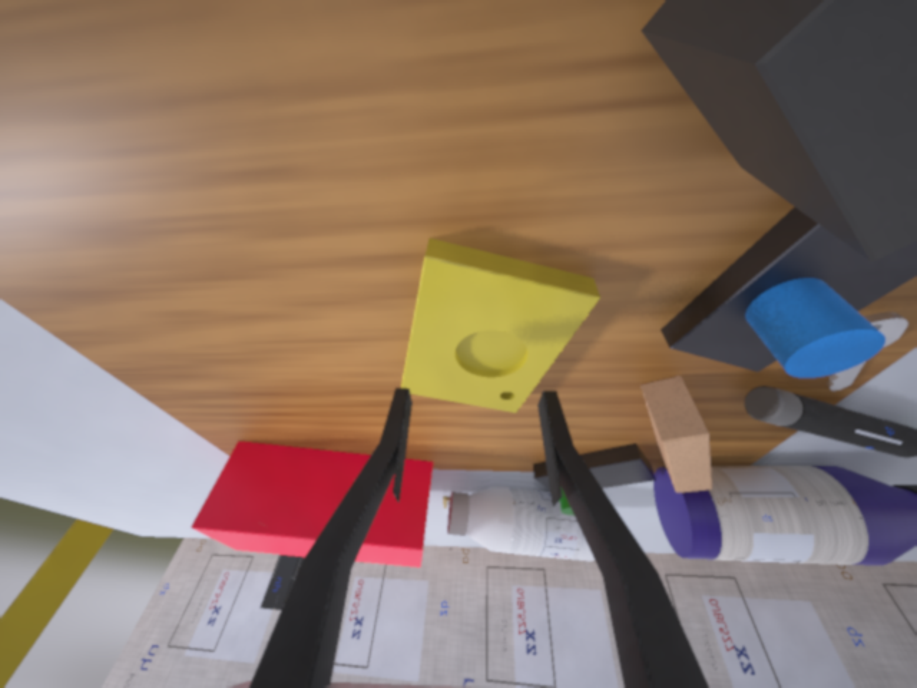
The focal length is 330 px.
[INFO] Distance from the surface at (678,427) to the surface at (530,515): 14 cm
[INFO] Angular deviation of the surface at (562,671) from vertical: 0°
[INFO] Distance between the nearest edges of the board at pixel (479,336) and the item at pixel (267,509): 10 cm
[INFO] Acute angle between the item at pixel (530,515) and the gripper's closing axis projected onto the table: 8°
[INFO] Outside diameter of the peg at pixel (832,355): 2 cm
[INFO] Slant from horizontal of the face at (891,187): 0°
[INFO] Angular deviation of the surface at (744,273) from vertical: 0°
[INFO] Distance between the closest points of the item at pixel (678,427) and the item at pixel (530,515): 9 cm
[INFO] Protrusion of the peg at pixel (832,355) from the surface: 2 cm
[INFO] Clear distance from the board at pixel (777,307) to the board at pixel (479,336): 4 cm
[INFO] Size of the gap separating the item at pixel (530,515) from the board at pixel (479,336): 12 cm
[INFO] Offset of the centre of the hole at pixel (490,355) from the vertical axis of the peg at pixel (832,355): 10 cm
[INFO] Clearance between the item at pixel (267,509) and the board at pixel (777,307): 17 cm
